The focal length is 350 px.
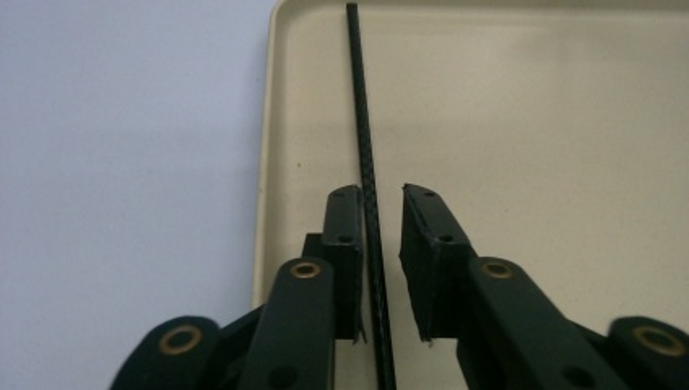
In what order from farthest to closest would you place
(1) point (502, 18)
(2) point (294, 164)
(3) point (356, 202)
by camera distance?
(1) point (502, 18)
(2) point (294, 164)
(3) point (356, 202)

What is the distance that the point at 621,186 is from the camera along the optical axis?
0.142 m

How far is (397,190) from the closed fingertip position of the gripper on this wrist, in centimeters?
2.4

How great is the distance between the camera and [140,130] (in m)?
0.144

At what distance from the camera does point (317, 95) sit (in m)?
0.158

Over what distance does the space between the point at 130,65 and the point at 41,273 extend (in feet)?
0.332

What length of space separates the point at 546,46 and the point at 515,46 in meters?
0.018

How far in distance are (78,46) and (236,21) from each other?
0.251ft

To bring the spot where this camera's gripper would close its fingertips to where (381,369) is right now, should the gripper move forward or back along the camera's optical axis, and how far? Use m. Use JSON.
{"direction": "back", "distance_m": 0.020}

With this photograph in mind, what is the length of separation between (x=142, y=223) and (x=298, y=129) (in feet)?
0.224

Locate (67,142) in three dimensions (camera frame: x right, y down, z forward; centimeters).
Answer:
(-10.9, -2.1, 13.8)

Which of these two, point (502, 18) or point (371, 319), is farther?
point (502, 18)

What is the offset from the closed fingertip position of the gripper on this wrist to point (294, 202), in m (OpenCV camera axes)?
(-0.028, -0.004, 0.015)

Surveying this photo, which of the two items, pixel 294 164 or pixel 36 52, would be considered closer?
pixel 294 164

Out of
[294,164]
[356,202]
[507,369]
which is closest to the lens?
[507,369]

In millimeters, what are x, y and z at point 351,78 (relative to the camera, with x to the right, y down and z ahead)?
(4, -54, 166)

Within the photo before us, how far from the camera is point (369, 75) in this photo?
0.552ft

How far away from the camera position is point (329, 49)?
176 millimetres

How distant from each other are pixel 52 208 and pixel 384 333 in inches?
4.79

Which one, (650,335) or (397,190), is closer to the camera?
(650,335)

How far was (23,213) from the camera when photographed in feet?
0.399

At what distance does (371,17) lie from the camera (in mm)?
194

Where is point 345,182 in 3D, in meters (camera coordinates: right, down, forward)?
(0.001, -0.004, 0.134)

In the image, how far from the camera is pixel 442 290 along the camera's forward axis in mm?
74

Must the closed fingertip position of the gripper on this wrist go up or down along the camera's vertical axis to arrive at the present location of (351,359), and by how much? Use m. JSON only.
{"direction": "down", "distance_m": 0.036}

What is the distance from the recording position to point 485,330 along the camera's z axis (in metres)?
0.060

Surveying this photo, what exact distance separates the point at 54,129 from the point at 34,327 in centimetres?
8.0
